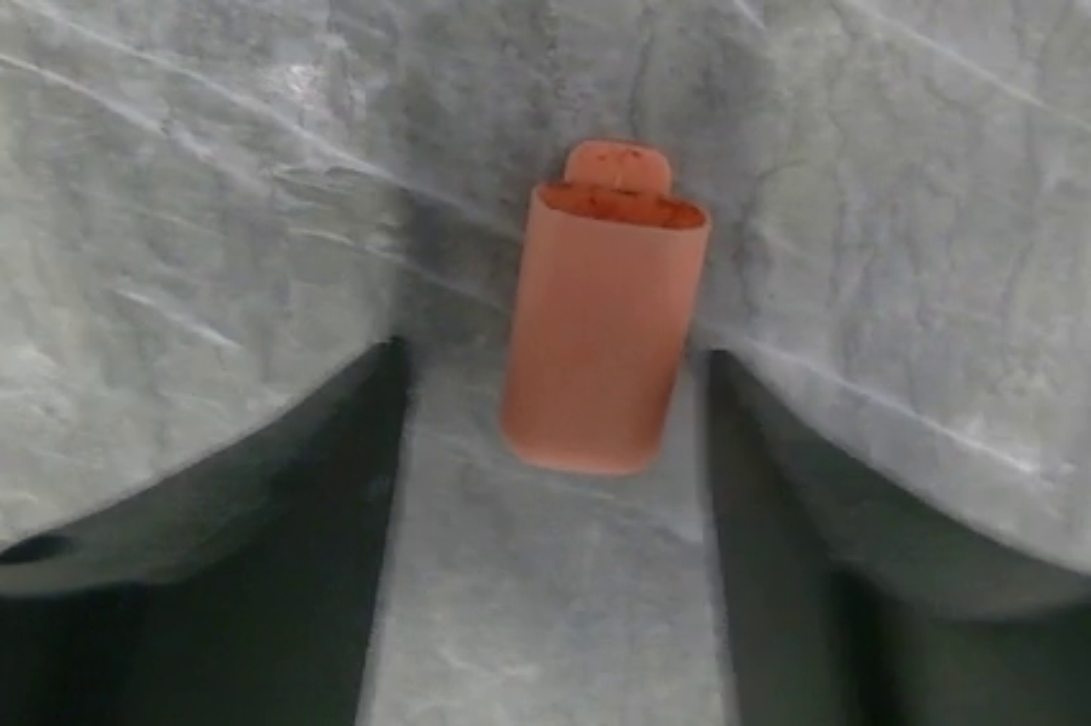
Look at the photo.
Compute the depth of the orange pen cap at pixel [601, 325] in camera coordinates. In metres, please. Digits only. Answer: 0.131
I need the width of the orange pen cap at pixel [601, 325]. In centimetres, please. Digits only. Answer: 2.3
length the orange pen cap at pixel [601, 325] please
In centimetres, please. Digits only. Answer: 4.6
